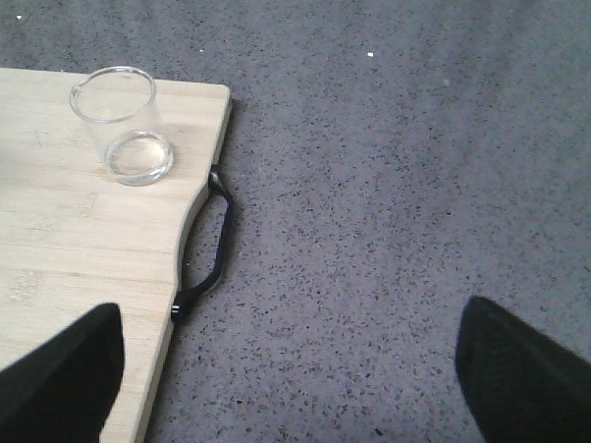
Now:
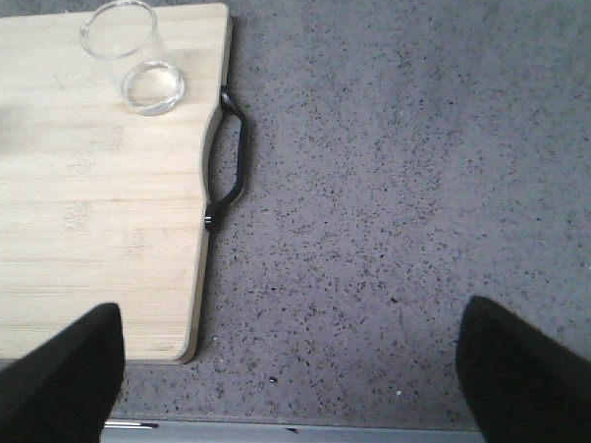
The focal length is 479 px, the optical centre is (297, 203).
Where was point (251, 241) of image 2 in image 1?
[221, 339]
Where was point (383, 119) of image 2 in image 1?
[378, 220]
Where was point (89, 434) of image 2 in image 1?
on the gripper
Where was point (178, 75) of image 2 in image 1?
[168, 148]
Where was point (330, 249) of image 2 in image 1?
[310, 359]
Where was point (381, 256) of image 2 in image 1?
[367, 376]
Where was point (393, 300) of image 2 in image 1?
[377, 431]
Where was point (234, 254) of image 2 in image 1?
[198, 354]
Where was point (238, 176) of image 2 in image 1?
[216, 262]
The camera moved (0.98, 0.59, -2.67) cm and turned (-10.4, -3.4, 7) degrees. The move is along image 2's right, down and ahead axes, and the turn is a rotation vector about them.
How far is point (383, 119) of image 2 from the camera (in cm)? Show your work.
In image 1: (378, 220)
Lens distortion: small
With the camera's turn undone = (378, 220) rotated by (10.4, 3.4, -7) degrees = (405, 120)
Disparity in x = 405 - 383 = 22 px
Pixels from centre = 405 - 297 = 108 px
Depth = (focal length * move right - pixels from centre * move ahead) / disparity = (479 * 0.98 - 108 * (-2.67)) / 22 = (469.42 - (-288.36)) / 22 = 757.78 / 22 = 34.4 cm
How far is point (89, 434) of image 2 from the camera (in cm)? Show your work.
In image 1: it moves with the camera, so can't triangulate
Depth by eye ~ 8.6 cm
